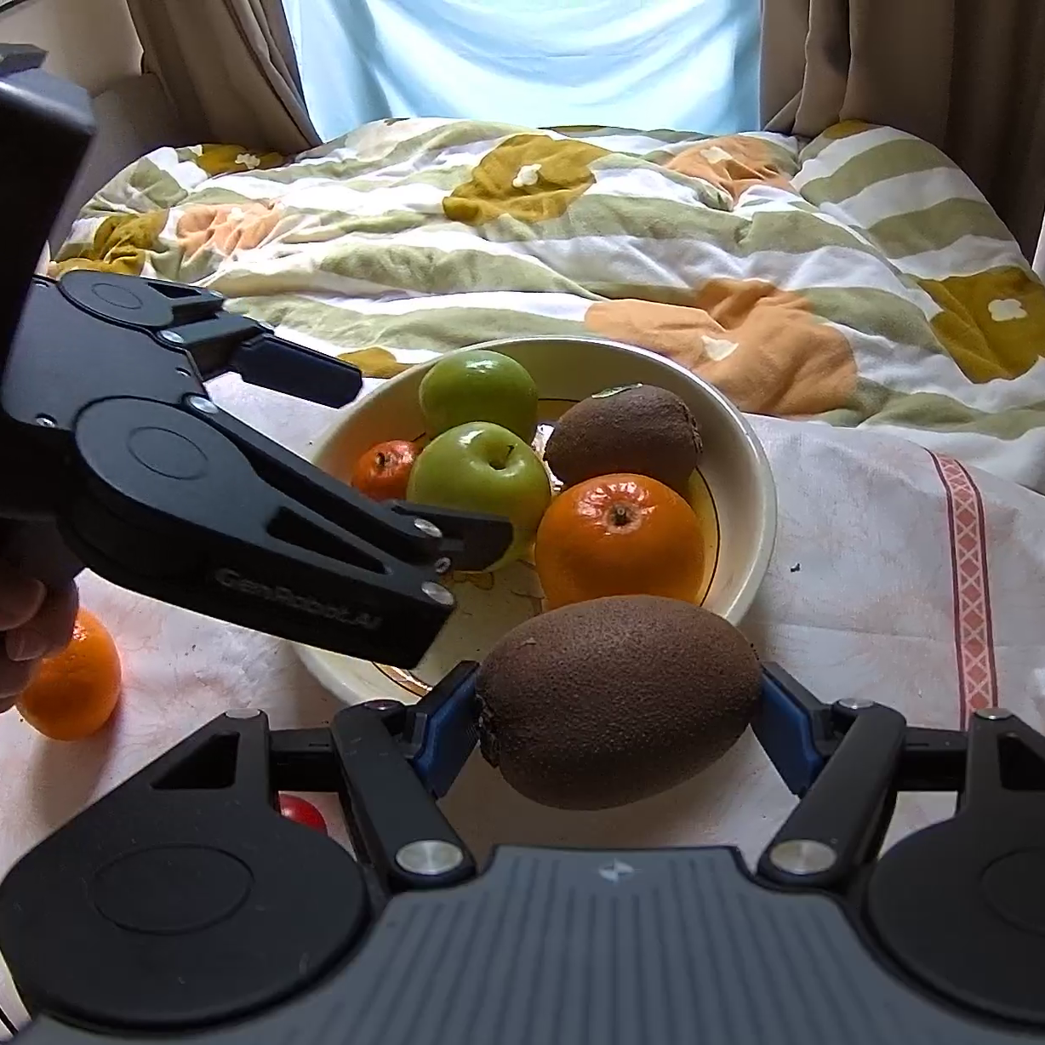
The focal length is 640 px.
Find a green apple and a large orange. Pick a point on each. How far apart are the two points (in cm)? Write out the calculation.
Green apple: pixel (478, 466), depth ≈ 22.1 cm
Large orange: pixel (615, 535), depth ≈ 20.5 cm
Difference in the image plane ≈ 5.4 cm
Depth difference = 22.1 − 20.5 = 1.6 cm
Distance = √(difference in the image plane² + depth difference²) = √(5.4² + 1.6²) = 5.6 cm
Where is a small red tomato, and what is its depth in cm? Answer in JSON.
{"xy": [384, 470], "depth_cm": 24.9}
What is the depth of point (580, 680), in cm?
11.5
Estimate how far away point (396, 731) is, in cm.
9.7
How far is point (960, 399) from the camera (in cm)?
56.5
